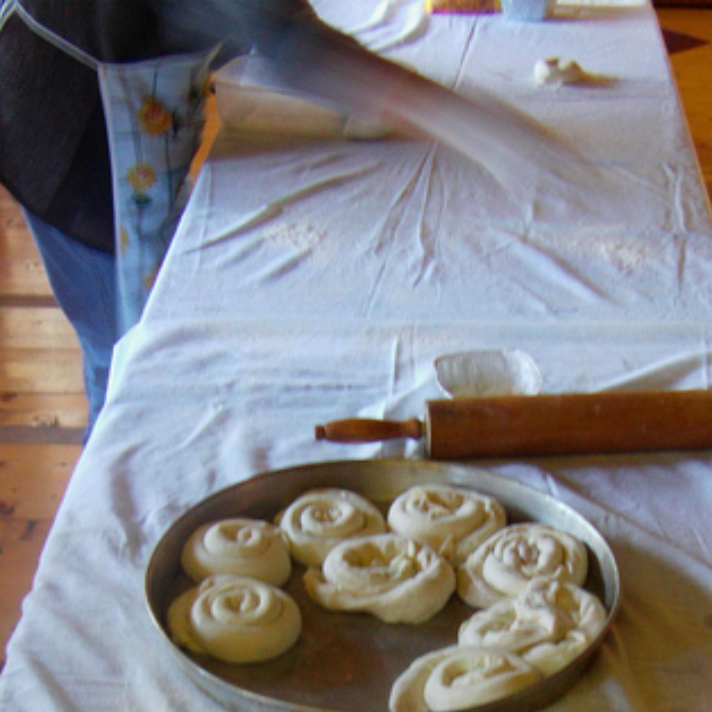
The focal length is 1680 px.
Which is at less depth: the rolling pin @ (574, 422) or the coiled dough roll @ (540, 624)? The coiled dough roll
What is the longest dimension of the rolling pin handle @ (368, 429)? ~9 cm
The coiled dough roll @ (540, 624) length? ~11 cm
